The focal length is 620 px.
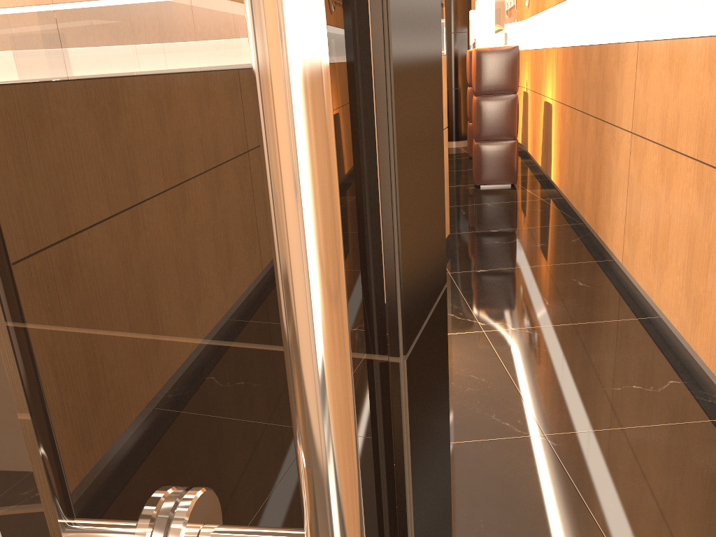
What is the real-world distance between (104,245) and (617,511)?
2190 mm

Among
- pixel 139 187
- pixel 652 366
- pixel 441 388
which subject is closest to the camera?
pixel 139 187

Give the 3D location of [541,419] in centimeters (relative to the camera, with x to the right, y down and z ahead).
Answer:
(75, 62, 255)

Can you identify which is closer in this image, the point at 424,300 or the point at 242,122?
the point at 242,122

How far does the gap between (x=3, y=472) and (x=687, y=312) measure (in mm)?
3162

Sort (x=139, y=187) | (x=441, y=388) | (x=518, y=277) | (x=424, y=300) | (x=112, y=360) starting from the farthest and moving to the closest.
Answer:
(x=518, y=277), (x=441, y=388), (x=424, y=300), (x=139, y=187), (x=112, y=360)

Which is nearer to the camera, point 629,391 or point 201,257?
point 201,257

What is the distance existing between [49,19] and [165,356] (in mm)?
129

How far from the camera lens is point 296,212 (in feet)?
0.65

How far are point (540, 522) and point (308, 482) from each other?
2.00 m

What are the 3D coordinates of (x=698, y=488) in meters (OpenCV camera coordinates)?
(1.15, 0.74, 2.10)

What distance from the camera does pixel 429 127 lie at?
4.00 feet

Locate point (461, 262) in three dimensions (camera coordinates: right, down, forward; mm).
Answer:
(756, -44, 4546)

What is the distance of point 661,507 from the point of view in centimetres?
202

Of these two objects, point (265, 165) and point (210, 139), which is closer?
point (265, 165)

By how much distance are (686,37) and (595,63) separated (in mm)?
1821

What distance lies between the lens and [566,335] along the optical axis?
3.28m

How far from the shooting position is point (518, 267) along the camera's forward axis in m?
4.36

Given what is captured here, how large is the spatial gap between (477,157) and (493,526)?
5.37 m

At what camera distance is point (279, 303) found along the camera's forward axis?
217 mm

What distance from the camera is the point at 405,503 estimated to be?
1.21 metres

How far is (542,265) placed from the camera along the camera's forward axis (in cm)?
437

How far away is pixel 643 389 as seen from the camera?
2.72 metres
